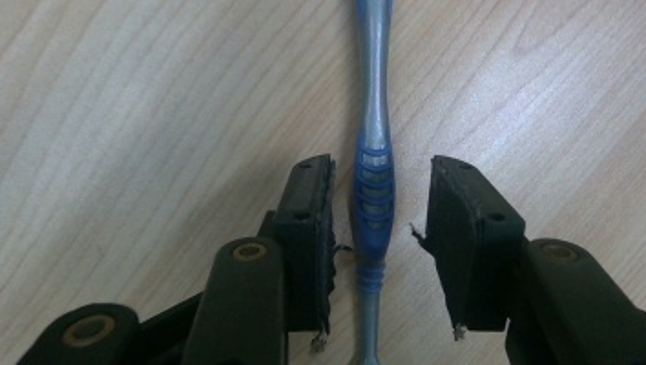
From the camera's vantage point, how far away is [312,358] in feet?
0.433

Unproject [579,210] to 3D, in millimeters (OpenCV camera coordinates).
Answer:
(87, 10, 130)

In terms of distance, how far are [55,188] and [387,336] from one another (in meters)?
0.115

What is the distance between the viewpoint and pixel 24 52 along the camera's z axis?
12.2 centimetres

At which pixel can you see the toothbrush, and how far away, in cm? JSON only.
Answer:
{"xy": [373, 185], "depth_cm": 10.9}

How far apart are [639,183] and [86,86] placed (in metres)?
0.183

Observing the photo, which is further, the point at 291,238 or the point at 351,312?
the point at 351,312

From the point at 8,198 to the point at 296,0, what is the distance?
0.350 ft

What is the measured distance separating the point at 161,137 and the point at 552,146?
4.97 inches

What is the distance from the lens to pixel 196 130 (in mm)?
125

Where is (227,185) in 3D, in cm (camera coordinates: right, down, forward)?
(-3.0, 0.1, 12.6)

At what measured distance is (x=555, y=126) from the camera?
12.7 centimetres

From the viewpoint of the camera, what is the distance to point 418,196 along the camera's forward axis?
0.128 meters

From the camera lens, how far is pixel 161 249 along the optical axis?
12.8 cm

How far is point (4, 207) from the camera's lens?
12.6cm

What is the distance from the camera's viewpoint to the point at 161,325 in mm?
67

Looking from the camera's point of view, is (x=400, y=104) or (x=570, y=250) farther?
(x=400, y=104)
